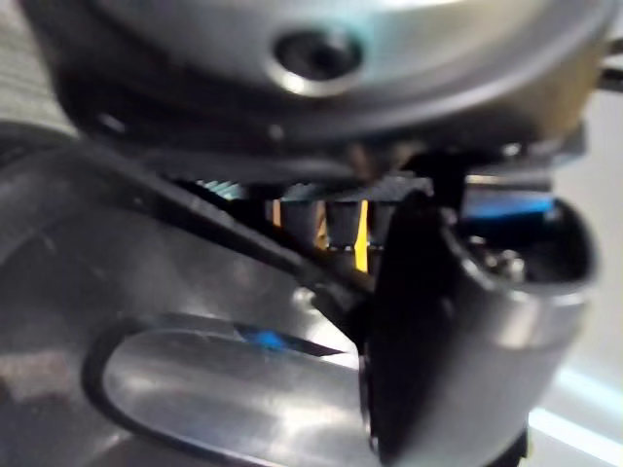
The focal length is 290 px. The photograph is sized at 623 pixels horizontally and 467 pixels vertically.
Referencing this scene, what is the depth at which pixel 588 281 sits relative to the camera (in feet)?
0.14

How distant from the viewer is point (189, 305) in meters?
0.12

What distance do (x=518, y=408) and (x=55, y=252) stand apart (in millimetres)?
141

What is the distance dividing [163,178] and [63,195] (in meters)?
0.04

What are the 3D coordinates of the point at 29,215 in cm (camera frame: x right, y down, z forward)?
(-9.6, -1.1, 9.3)

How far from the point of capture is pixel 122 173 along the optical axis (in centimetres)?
9.2

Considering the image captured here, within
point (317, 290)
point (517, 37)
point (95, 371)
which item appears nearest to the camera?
point (517, 37)

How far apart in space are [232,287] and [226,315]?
0.043 ft

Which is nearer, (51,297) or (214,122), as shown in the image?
(214,122)

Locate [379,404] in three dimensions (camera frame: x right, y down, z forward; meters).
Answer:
(0.014, 0.038, 0.072)

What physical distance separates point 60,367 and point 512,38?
7.55 inches

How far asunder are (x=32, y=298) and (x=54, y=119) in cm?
7.4

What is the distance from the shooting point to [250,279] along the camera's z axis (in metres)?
0.11

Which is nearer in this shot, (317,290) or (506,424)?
(506,424)

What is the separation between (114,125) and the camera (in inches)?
1.96

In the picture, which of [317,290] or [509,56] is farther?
[317,290]

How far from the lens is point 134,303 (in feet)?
0.39

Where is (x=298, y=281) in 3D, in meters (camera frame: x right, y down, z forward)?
(-0.010, 0.012, 0.107)

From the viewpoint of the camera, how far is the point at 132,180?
0.09 metres

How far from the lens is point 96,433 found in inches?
5.91

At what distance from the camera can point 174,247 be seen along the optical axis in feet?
0.36

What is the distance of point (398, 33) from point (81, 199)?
10.7cm

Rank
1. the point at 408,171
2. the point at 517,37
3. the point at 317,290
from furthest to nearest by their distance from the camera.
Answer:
the point at 317,290 > the point at 408,171 > the point at 517,37
